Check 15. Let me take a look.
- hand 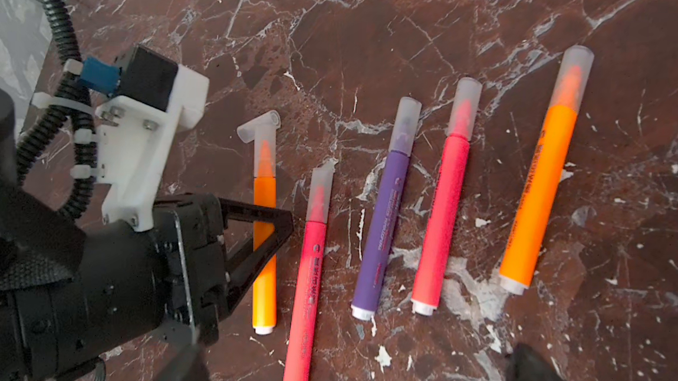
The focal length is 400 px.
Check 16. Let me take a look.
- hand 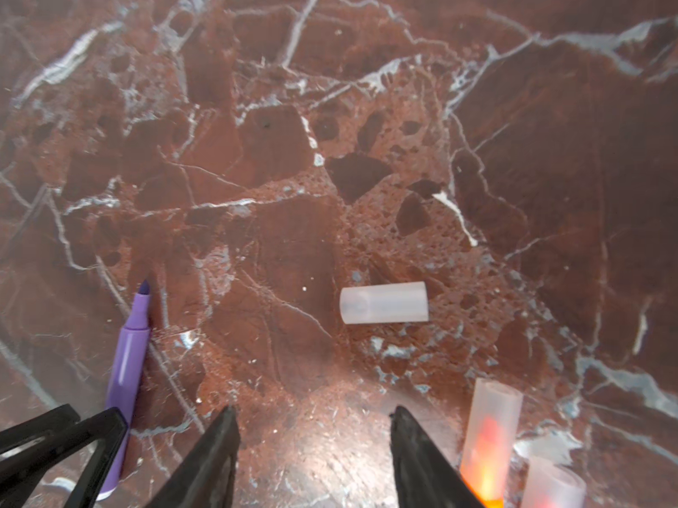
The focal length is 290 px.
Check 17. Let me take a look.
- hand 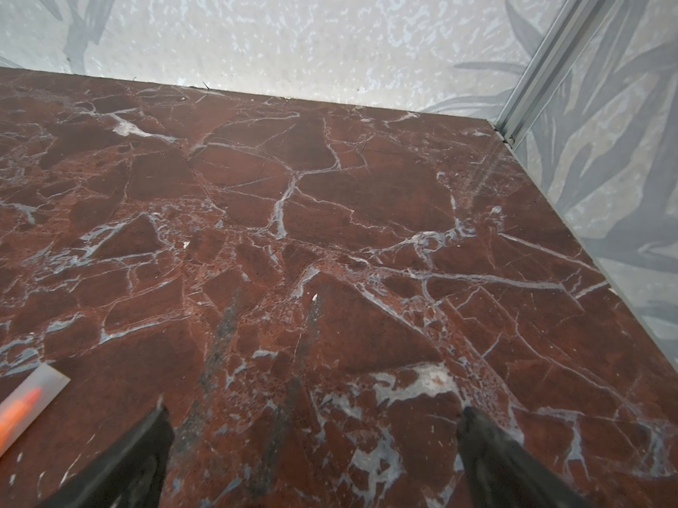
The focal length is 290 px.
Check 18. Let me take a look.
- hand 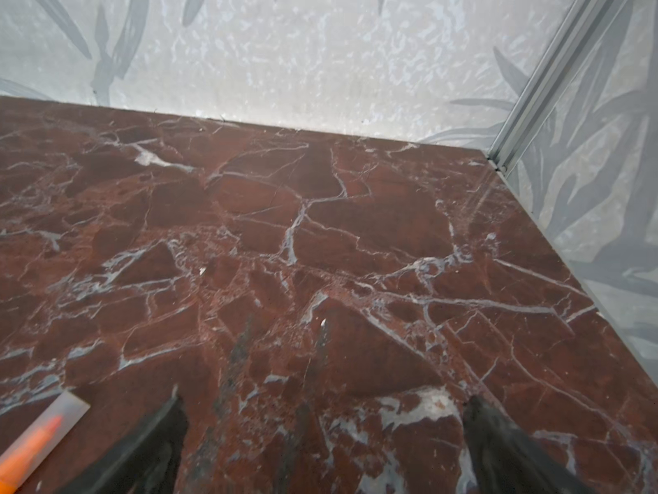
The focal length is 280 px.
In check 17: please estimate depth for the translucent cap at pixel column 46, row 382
around 13.9 centimetres
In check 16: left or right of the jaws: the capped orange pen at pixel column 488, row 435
right
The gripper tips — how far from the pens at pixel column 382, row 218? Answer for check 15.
around 16.1 centimetres
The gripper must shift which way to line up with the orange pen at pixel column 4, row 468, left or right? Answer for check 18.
left
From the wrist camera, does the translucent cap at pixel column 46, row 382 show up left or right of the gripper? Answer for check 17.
left
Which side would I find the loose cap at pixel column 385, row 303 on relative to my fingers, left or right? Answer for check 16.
right
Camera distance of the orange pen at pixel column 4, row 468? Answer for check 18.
around 12.4 centimetres
